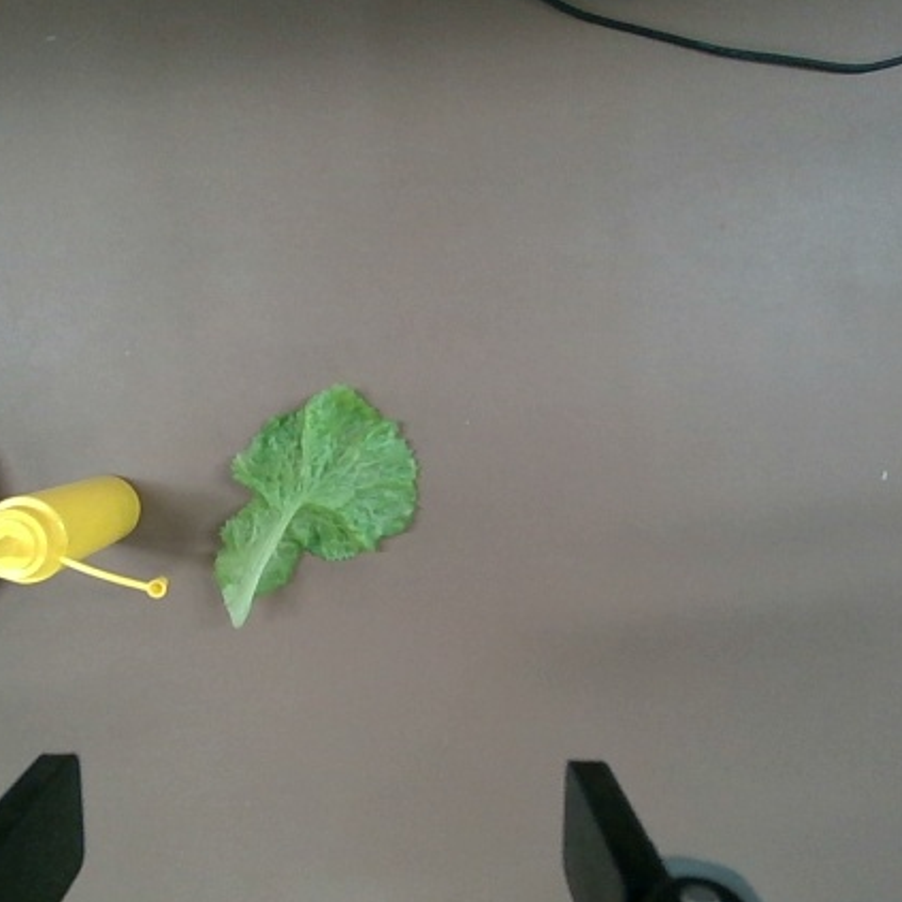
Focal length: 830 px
In which direction, right or left, would the yellow squeeze bottle at [41, 534] travel across the frame if it were taken away from the middle? Return JSON.
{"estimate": "left"}
For the leaf to have a larger x coordinate than the yellow squeeze bottle at [41, 534], which way must the x-axis increase across the image: right or left? Return JSON.
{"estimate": "right"}
